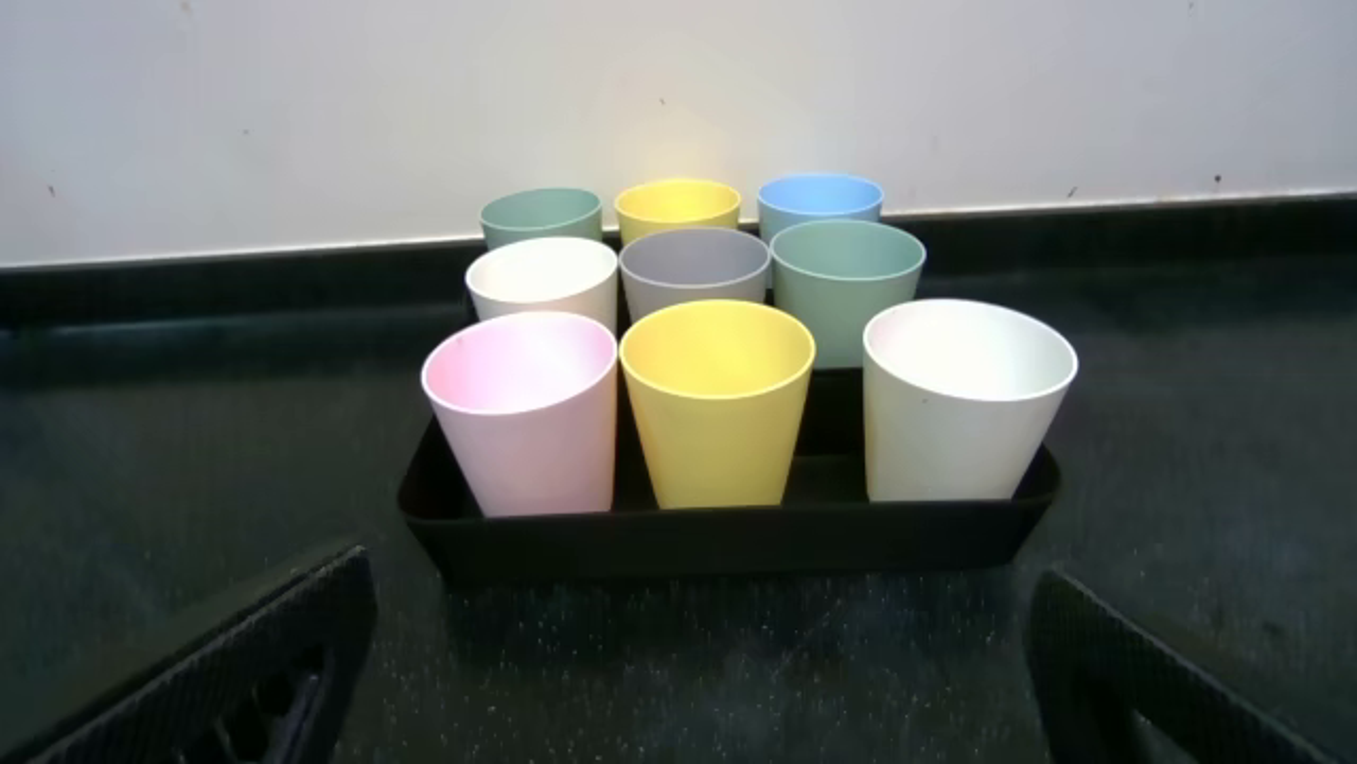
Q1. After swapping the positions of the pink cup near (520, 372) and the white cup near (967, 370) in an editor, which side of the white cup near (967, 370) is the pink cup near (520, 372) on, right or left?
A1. Right

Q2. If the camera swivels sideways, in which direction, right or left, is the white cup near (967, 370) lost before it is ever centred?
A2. Left

